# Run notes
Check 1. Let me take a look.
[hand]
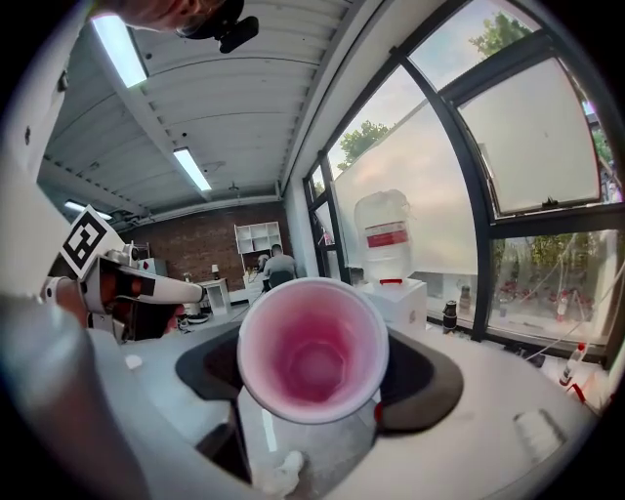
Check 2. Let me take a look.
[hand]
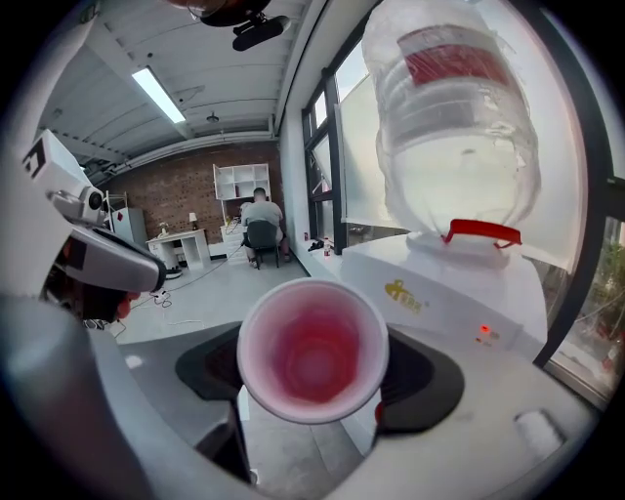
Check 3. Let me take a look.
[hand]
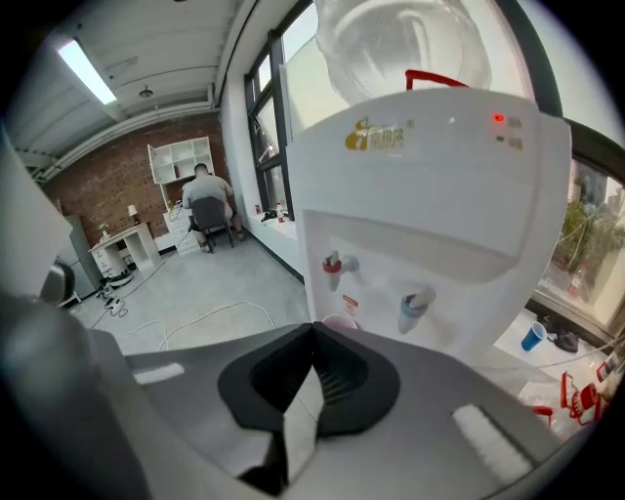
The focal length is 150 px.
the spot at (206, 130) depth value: 193 centimetres.
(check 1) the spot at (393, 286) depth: 68 centimetres.
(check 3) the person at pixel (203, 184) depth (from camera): 149 centimetres.
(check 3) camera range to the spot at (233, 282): 130 centimetres.
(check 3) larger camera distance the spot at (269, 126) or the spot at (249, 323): The spot at (269, 126).
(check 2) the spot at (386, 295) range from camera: 17 centimetres.
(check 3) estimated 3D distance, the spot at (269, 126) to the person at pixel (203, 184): 111 centimetres.
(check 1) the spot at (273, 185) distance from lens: 362 centimetres.
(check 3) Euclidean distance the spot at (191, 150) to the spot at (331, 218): 321 centimetres.
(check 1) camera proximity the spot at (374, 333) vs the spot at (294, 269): The spot at (374, 333).
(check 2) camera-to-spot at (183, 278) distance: 201 centimetres.
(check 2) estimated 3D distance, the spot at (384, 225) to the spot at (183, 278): 299 centimetres.
